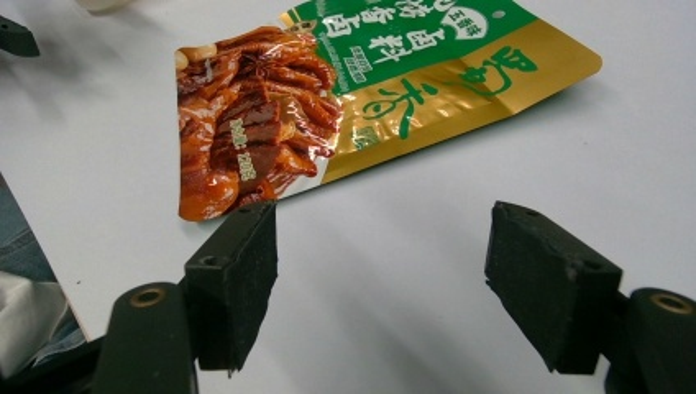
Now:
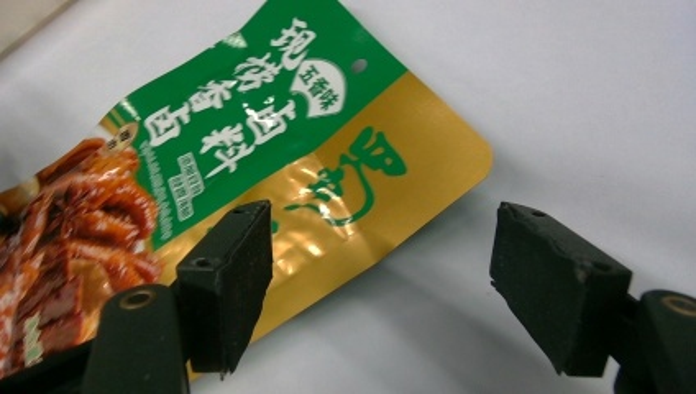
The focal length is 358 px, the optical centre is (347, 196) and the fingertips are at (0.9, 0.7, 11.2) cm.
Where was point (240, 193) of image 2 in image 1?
[402, 73]
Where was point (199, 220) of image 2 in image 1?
[372, 84]
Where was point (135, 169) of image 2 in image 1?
[314, 48]
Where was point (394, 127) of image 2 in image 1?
[528, 46]
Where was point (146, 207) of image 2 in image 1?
[327, 71]
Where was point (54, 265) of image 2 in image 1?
[253, 92]
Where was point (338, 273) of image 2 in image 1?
[486, 117]
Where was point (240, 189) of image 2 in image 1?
[402, 71]
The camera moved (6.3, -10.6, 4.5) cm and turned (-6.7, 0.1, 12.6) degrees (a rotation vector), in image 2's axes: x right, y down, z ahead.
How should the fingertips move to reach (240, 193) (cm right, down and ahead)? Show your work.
Match in image 1: (402, 73)
Lens distortion: small
Without the rotation = (402, 73) rotated by (6.7, -0.1, -12.6) degrees = (370, 15)
Disparity in y = 15 - 193 = -178 px
Pixels from centre = 15 - 196 = -181 px
Depth = (focal length * move down - pixels from centre * move ahead) / disparity = (358 * (-10.6) - (-181) * 4.5) / (-178) = (-3794.8 - (-814.5)) / (-178) = -2980.3 / (-178) = 16.7 cm
Right of the camera = (x - centre x) * depth / focal length = (240 - 347) * 16.7 / 358 = -5.0 cm
Down from the camera = (y - centre y) * depth / focal length = (193 - 196) * 16.7 / 358 = -0.1 cm
Offset = (right, down, depth) - fingertips = (-5.0, -0.1, 16.7) - (0.9, 0.7, 11.2) = (-5.9, -0.8, 5.5) cm
Between the fingers? no
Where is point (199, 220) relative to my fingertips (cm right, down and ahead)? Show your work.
Match in image 1: (372, 84)
Lens distortion: small
Without the rotation = (372, 84) rotated by (6.7, -0.1, -12.6) degrees = (342, 34)
Disparity in y = 34 - 220 = -186 px
Pixels from centre = 34 - 196 = -162 px
Depth = (focal length * move down - pixels from centre * move ahead) / disparity = (358 * (-10.6) - (-162) * 4.5) / (-186) = (-3794.8 - (-729)) / (-186) = -3065.8 / (-186) = 16.5 cm
Right of the camera = (x - centre x) * depth / focal length = (199 - 347) * 16.5 / 358 = -6.8 cm
Down from the camera = (y - centre y) * depth / focal length = (220 - 196) * 16.5 / 358 = 1.1 cm
Offset = (right, down, depth) - fingertips = (-6.8, 1.1, 16.5) - (0.9, 0.7, 11.2) = (-7.7, 0.4, 5.3) cm
Between the fingers? no
